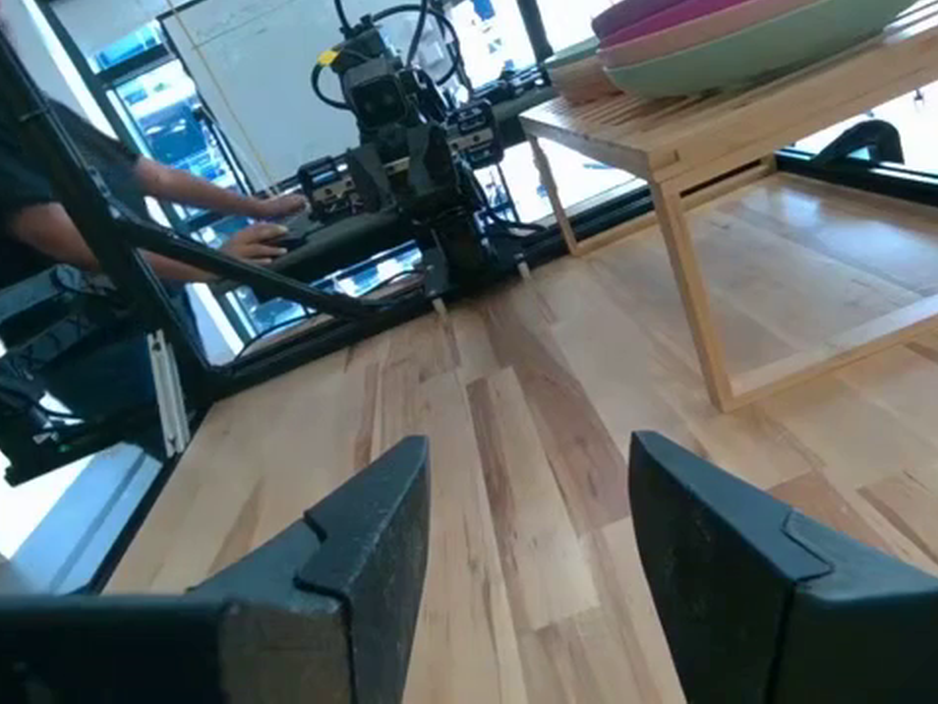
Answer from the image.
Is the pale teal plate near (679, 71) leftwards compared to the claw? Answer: nope
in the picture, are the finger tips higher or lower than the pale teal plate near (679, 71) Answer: The finger tips are lower in the picture.
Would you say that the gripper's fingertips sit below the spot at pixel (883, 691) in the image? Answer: Nope.
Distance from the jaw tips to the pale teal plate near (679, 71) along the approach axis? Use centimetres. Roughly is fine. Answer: Around 29 centimetres to go.
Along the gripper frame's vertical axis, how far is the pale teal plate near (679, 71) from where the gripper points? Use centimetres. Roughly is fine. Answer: You'd move 8 centimetres up.
